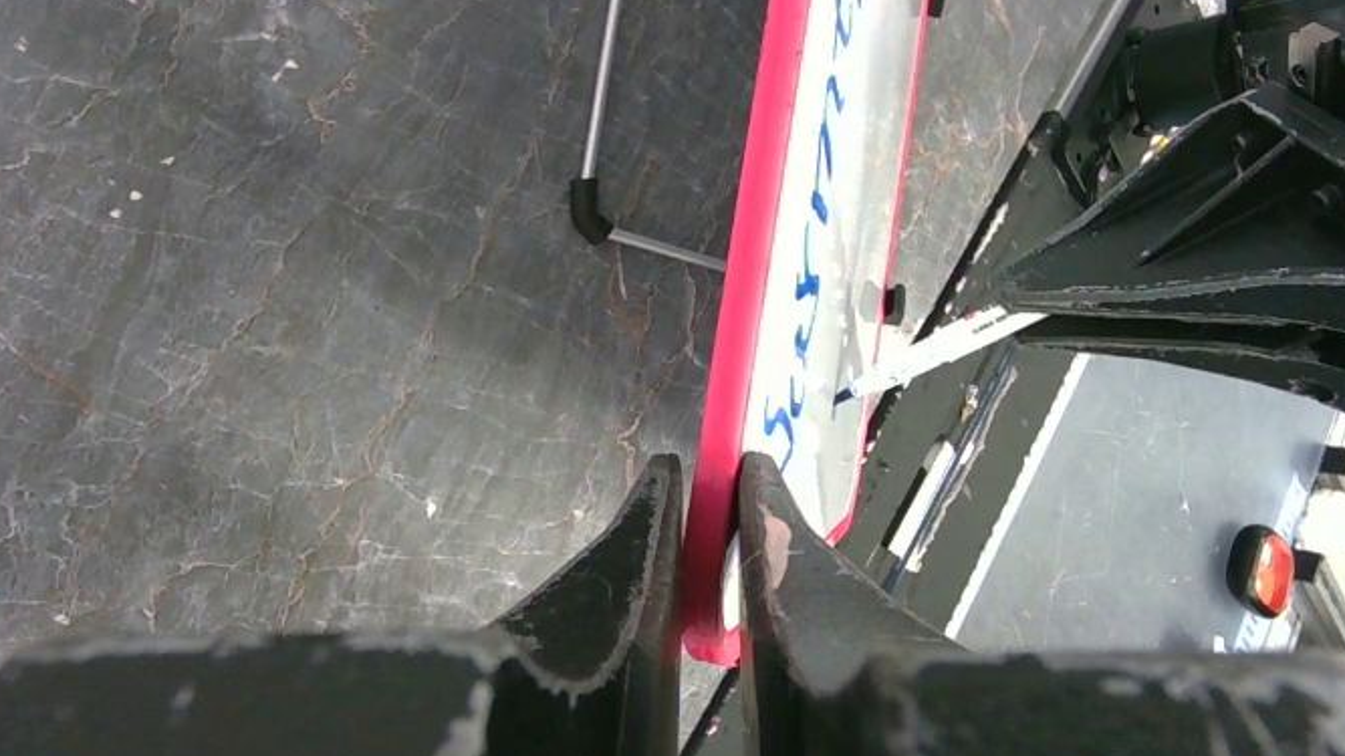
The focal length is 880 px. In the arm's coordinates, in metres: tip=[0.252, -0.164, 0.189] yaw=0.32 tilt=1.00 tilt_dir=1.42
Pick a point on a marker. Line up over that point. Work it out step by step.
Marker: pixel (983, 327)
Going straight down, the gripper lands at: (409, 408)
Offset right in the picture ≈ 0.120 m
Offset up in the picture ≈ 0.026 m
Picture right, in the arm's axes = (cos(yaw), sin(yaw)) = (cos(0.32), sin(0.32)) = (0.949, 0.315)
Picture up, in the arm's axes = (-sin(yaw), cos(yaw)) = (-0.315, 0.949)
Move = offset right × picture right + offset up × picture up = 0.120 × (0.949, 0.315) + 0.026 × (-0.315, 0.949) = (0.106, 0.062) m
Target = tip + move = (0.252, -0.164) + (0.106, 0.062) = (0.358, -0.102) m
Distance to move = √(0.106² + 0.062²) = 0.123 m
Lined up to begin with (within 0.02 m)? 0.123 ≥ 0.02, so no
